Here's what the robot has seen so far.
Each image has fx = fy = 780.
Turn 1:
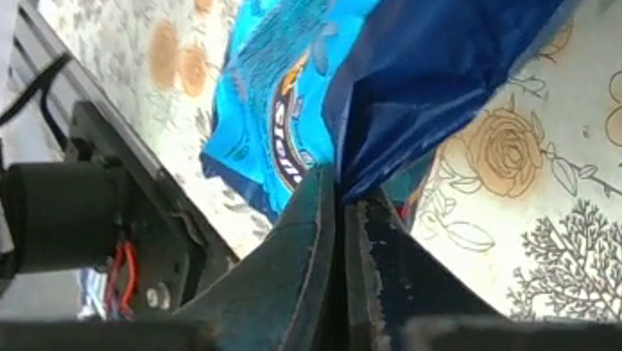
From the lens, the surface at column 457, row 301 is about 8.5 cm away.
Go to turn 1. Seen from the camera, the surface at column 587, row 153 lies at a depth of 21.0 cm.
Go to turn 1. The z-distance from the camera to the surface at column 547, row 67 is 22.0 cm.
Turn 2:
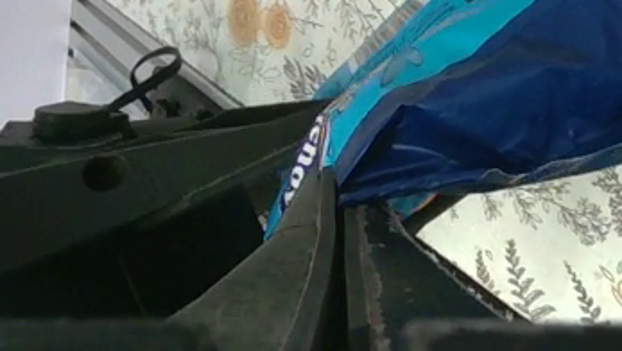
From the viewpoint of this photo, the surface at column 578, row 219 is 30.5 cm away.
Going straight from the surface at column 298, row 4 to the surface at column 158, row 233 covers 28.4 cm.
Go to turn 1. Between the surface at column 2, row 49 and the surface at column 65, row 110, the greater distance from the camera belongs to the surface at column 2, row 49.
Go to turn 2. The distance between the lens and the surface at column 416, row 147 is 12.1 cm.
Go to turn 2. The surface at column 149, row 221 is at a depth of 17.4 cm.
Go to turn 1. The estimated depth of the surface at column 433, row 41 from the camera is 11.7 cm.
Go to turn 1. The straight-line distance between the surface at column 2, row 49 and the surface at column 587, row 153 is 62.2 cm.
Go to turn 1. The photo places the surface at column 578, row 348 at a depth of 3.3 cm.
